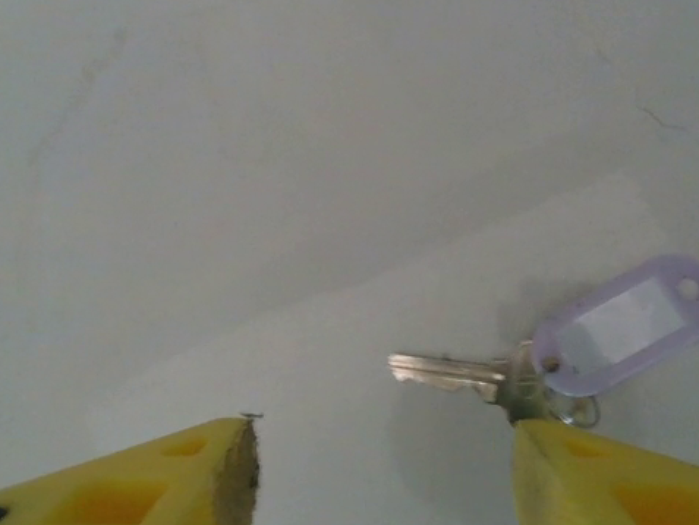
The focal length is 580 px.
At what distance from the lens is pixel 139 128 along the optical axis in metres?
0.199

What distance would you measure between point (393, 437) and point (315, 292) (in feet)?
0.154

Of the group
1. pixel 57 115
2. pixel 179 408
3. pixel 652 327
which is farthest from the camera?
pixel 57 115

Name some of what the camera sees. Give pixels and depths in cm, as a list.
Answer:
- lilac tag (611,327): 14.5 cm

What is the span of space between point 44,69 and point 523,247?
0.607 feet

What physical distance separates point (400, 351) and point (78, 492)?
10.3 centimetres

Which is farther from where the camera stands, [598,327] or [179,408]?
[179,408]

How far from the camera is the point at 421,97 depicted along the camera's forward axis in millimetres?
168

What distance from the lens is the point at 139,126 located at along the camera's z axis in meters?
0.199

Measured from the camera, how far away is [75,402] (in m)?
0.195

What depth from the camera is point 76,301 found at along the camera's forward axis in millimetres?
200

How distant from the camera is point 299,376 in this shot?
0.563ft

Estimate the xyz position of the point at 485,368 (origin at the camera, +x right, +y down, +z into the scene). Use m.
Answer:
(0.037, 0.029, 0.155)

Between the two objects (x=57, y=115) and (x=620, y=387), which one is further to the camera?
(x=57, y=115)

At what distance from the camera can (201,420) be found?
0.592 ft

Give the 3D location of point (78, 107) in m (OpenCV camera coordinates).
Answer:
(-0.097, -0.056, 0.208)

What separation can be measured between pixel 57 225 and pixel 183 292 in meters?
0.058

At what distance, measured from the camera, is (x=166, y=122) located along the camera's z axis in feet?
0.642
